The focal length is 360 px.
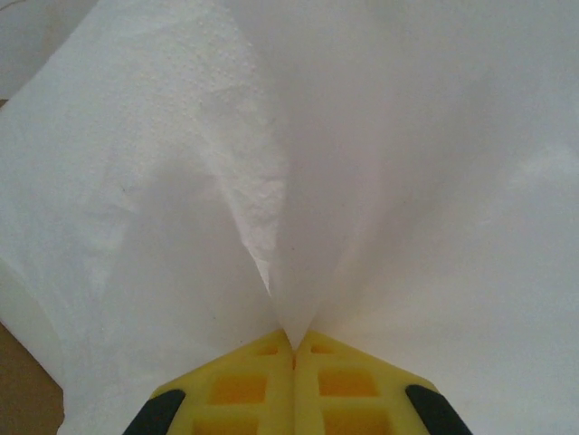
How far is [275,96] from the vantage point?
107mm

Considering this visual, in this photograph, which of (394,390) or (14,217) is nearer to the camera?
(394,390)

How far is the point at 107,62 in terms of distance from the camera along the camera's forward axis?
10.7cm

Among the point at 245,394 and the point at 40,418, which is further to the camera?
the point at 40,418

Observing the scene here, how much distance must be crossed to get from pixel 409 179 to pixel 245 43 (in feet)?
0.22

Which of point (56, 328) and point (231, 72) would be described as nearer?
point (231, 72)

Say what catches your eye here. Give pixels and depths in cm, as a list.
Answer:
- napkin (271,182): 11.2 cm

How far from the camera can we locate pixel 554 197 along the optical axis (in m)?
0.12

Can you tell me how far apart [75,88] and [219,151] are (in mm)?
48

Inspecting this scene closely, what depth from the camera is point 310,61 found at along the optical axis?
10.6 centimetres

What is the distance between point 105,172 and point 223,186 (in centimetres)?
3.8

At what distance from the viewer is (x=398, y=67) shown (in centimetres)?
10.7

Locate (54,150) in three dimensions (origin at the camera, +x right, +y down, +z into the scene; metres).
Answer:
(-0.075, -0.021, 0.112)

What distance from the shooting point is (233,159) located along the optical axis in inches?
4.40

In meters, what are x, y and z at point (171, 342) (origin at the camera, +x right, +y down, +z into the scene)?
(-0.041, 0.043, 0.123)

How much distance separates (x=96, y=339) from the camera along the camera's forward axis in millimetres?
124

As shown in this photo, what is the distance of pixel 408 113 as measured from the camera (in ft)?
0.37

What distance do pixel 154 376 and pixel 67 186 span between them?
7.1 centimetres
